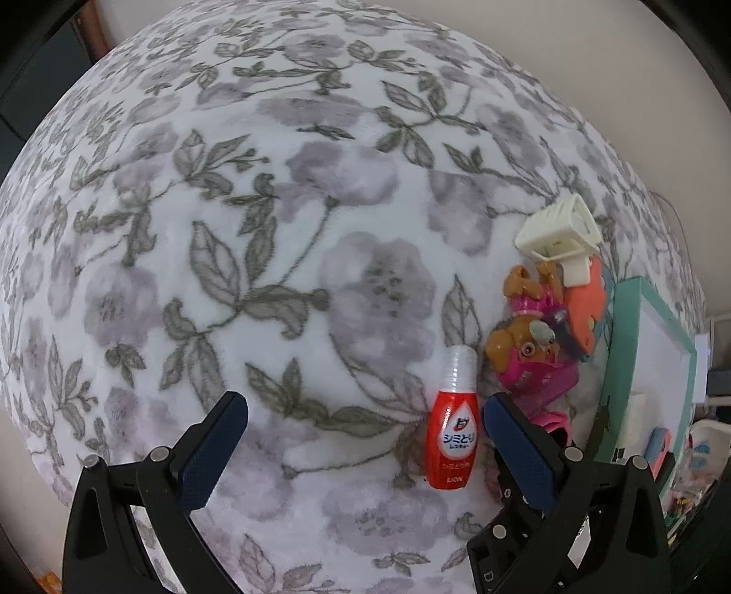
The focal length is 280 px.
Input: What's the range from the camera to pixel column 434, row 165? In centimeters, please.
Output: roughly 16.5 cm
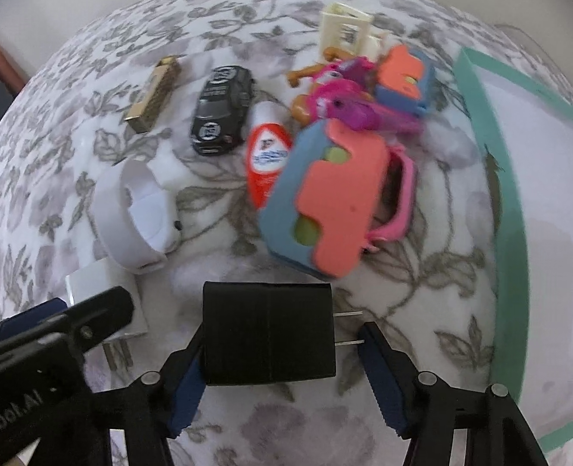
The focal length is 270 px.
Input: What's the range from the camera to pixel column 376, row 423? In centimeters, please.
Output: roughly 10.1 cm
